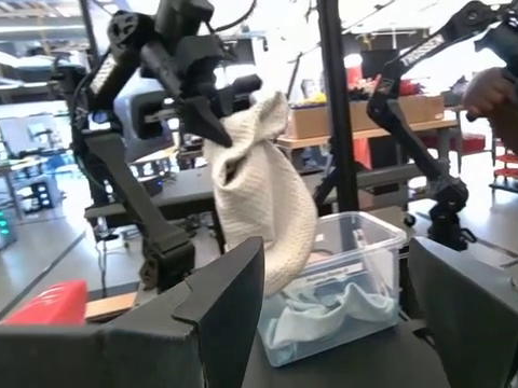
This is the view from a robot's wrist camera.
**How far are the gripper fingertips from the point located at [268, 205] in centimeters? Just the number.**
31.4

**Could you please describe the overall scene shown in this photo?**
The photo shows a bright workshop or laboratory in which a black robotic arm holds a cream-coloured cloth near a clear plastic bin. Dark gripper fingers frame the bottom of the view, and another black robotic arm is visible on the right. Workbenches, boxes and assorted equipment fill the background.

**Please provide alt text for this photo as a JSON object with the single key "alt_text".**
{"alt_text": "A black robotic arm holds up a cream-coloured cloth near a clear plastic bin containing a light-coloured cloth, in a bright workshop."}

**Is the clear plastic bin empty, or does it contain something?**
The clear plastic bin contains a light-coloured cloth.

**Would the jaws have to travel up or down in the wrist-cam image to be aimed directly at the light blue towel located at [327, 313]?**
down

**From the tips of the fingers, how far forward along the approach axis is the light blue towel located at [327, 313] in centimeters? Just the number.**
29.5

